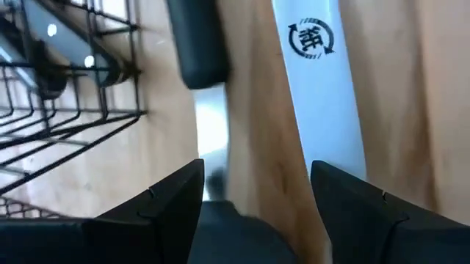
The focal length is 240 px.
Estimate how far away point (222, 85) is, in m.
0.129
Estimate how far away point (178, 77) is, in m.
0.140
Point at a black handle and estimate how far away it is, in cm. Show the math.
Pixel: (200, 40)
Edges: (176, 45), (223, 36)
Size in the image = √((223 - 176)² + (45 - 36)²) = 48 px
Real size ≈ 2.4 cm
Distance = focal length · real size / size in the image = 240 · 2.4 / 48 = 12.0 cm
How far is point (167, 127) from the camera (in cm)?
15.0
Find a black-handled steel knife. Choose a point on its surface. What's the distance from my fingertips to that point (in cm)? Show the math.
Where the fingertips would meet: at (258, 175), depth ≈ 11.0 cm
Black-handled steel knife: at (64, 36), depth ≈ 14.2 cm
Ahead = object depth - fingertip depth = 14.2 - 11.0 = 3.2 cm
Right of the fingertips ≈ -11.4 cm
Down from the fingertips ≈ -7.8 cm
Distance = √(ahead² + right² + down²) = √(3.2² + (-11.4)² + (-7.8)²) = 14.2 cm
